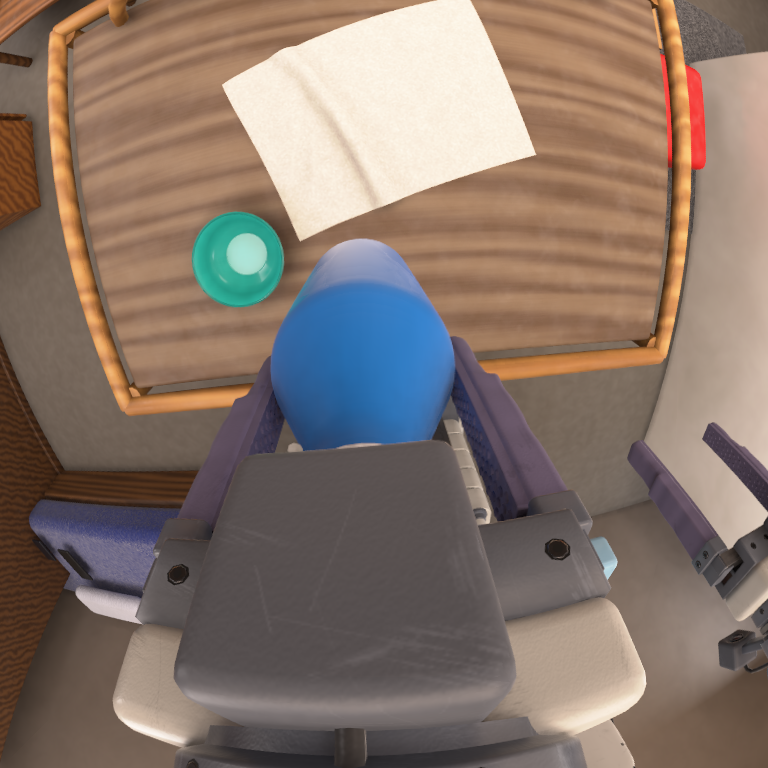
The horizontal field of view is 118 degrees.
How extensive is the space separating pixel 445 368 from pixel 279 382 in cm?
5.6

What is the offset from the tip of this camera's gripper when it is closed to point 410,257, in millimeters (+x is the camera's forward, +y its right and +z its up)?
(319, 44, 162)

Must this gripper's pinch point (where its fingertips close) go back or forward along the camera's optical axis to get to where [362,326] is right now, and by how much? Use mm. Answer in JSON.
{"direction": "back", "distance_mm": 59}

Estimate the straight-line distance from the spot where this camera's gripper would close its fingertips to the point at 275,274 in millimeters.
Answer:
349

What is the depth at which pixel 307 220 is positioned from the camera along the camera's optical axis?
0.452 metres

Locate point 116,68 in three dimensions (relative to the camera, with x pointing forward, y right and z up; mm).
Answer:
(299, -388, 457)

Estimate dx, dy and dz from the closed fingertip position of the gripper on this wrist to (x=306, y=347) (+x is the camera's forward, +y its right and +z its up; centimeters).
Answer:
(-5.7, -1.5, 0.1)

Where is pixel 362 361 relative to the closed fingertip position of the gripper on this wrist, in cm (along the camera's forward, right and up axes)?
(-6.7, 0.2, -0.4)

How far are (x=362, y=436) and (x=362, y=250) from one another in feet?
0.438

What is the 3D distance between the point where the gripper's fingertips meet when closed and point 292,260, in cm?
36.7

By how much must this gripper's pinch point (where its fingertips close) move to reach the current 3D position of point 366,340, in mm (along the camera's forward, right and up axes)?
(-62, 3, 2)

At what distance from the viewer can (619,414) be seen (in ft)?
5.047

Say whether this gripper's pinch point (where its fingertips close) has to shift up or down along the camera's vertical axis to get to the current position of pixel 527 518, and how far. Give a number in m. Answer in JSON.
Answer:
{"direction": "down", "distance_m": 0.035}

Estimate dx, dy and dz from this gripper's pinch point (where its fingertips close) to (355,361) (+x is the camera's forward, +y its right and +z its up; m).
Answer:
(-0.067, 0.000, -0.004)

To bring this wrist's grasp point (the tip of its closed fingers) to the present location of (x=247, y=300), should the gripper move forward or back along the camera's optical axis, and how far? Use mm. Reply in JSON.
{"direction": "forward", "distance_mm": 289}

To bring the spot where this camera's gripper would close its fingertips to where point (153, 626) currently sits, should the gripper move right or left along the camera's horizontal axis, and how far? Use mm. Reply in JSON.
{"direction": "left", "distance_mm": 30}

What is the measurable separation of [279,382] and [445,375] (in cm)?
5.5

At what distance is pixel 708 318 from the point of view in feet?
3.621

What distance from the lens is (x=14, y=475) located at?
116.5 centimetres

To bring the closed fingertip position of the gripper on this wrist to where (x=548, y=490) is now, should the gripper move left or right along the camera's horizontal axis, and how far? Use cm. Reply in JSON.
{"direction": "right", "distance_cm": 4.7}
